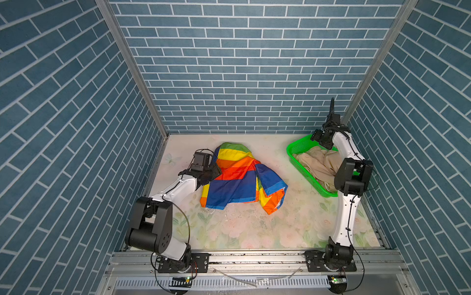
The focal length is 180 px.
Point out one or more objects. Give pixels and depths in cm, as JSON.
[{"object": "aluminium base rail", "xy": [236, 264], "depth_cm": 76.3}]
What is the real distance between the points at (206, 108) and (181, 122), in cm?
22.0
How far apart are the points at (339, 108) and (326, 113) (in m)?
0.080
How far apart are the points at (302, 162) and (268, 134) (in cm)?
36.0
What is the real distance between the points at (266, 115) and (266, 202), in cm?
55.2
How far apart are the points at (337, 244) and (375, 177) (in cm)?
46.7
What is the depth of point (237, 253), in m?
0.784
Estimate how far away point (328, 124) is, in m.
0.866
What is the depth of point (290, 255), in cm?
78.3
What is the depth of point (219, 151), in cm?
106.0
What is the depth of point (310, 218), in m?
0.882
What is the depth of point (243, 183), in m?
0.924
